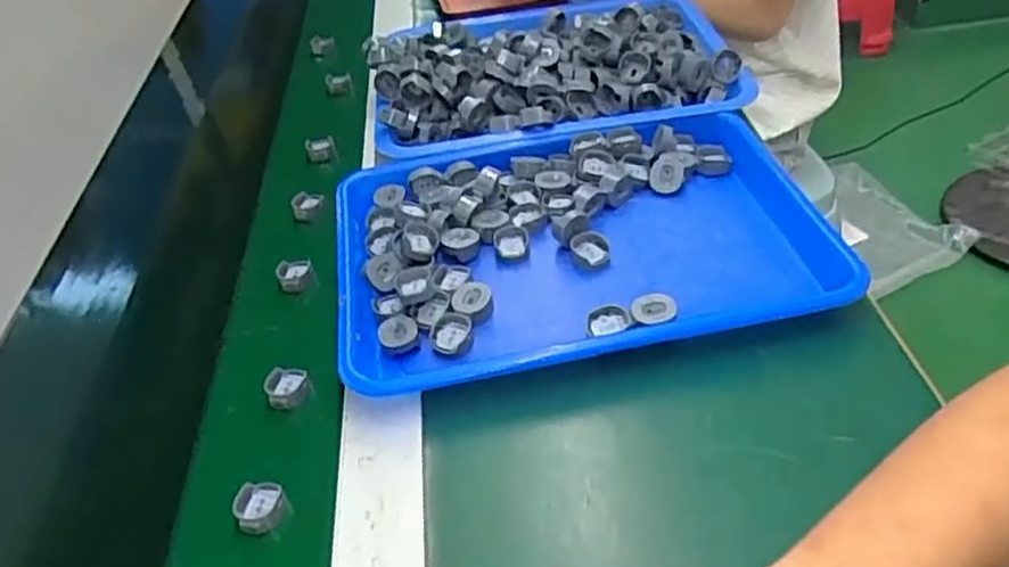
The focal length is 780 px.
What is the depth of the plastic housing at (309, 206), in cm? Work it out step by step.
Edges: (290, 204), (323, 204)
Real size ≈ 2.9 cm
Apparent size = 323 - 290 = 33 px
Depth = focal length · real size / apparent size = 780 · 2.9 / 33 = 68.5 cm
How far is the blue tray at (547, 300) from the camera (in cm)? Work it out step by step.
Edges: (336, 357), (858, 253)
Real size ≈ 38.9 cm
Apparent size = √((858 - 336)² + (357 - 253)²) = 532 px
Depth = focal length · real size / apparent size = 780 · 38.9 / 532 = 57.0 cm
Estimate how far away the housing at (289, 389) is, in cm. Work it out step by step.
Edges: (262, 389), (310, 389)
Real size ≈ 3.2 cm
Apparent size = 310 - 262 = 48 px
Depth = focal length · real size / apparent size = 780 · 3.2 / 48 = 52.0 cm
